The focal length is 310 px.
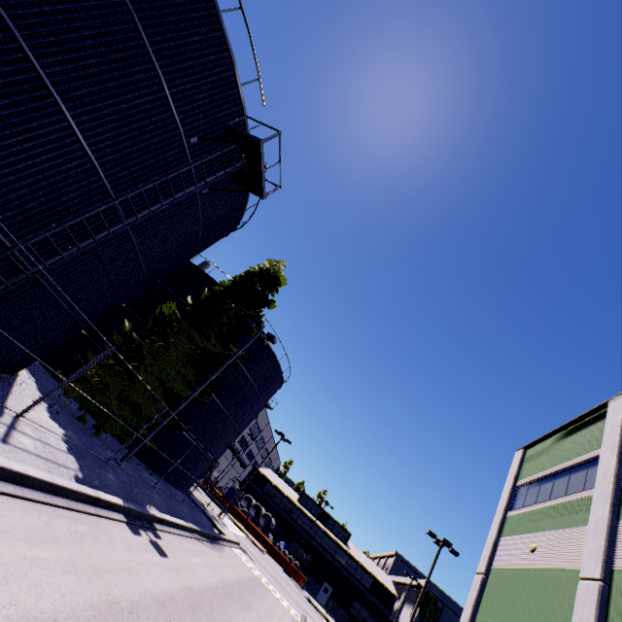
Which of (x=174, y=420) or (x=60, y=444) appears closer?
(x=60, y=444)

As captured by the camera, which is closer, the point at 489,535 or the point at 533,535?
the point at 533,535

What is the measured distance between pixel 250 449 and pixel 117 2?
63518 mm

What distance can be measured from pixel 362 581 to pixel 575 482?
4934cm

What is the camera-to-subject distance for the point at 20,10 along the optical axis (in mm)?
7312

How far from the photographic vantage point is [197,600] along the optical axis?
9500 mm

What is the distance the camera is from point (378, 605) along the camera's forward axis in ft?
152

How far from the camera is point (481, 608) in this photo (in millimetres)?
14289

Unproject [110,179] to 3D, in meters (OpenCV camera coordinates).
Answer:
(-6.32, -4.15, 9.80)

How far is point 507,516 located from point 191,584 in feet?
52.6

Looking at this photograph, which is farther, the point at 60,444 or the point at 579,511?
the point at 579,511

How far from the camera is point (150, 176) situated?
1075 cm

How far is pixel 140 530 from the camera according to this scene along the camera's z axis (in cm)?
1042

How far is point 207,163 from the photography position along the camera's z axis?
40.4 ft

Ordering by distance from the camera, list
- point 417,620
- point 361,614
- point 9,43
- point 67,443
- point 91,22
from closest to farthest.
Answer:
1. point 9,43
2. point 91,22
3. point 67,443
4. point 417,620
5. point 361,614

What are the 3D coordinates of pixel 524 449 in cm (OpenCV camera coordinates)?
(1308, 849, 1906)

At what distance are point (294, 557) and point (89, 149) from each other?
60.4 m

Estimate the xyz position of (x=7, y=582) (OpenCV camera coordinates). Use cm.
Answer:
(-426, 381, 436)

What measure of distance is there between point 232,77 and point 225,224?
260 inches

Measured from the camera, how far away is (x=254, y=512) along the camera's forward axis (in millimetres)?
51656

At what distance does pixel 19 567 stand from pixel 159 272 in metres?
12.2

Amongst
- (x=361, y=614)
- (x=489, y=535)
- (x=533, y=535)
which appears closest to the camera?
(x=533, y=535)

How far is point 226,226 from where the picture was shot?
1683 centimetres
